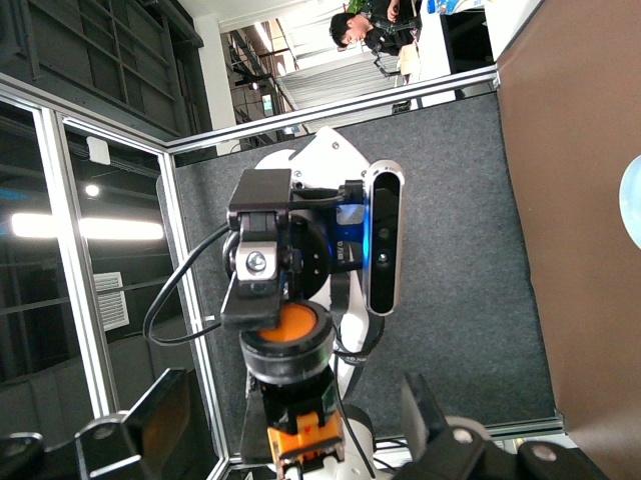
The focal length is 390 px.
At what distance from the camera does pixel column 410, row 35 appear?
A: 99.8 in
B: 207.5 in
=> A
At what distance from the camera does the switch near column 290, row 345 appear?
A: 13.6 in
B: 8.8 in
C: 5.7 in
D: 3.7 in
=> C
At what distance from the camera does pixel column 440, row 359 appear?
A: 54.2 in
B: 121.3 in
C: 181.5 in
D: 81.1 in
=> A
